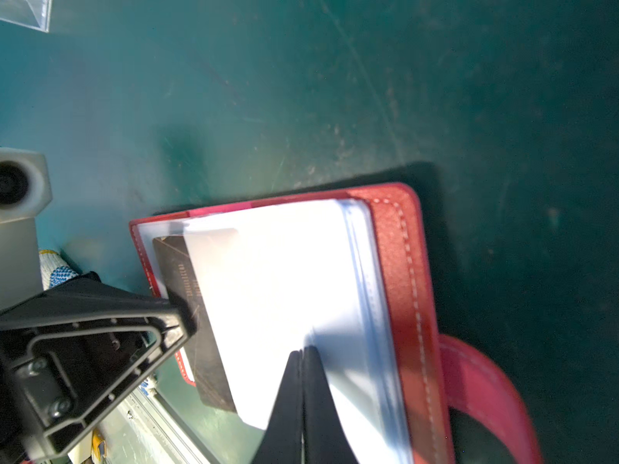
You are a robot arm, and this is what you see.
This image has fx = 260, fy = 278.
- Depth estimate for the pale sleeve at (285, 281), please. Answer in a sentence.
- The depth is 8.8cm.
- From where this photo was taken, how far away is the spot at (358, 81)? Tell me briefly.
- Roughly 6.5cm.
- Going by depth from the camera, is the spot at (19, 423) the nearer one relative to the spot at (64, 46)?
- yes
